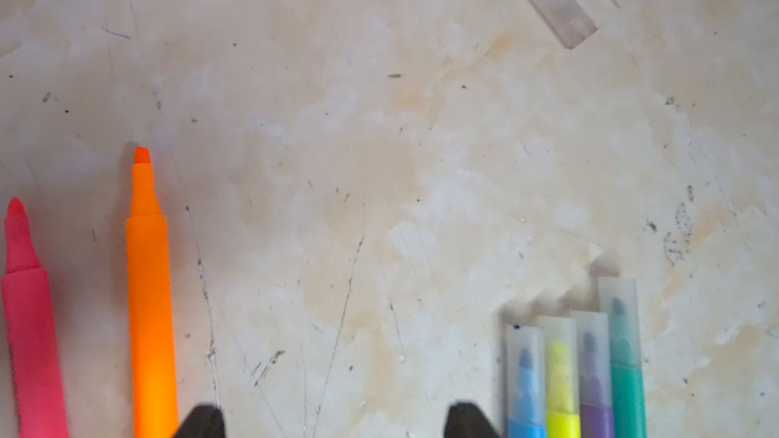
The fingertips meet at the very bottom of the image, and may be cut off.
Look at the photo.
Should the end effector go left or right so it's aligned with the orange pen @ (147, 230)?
Left.
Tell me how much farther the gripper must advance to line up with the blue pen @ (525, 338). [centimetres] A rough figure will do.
9 cm.
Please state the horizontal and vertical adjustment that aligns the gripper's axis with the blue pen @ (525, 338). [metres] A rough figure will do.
Right by 0.08 m, down by 0.07 m.
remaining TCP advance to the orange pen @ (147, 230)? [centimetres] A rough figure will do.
9 cm.
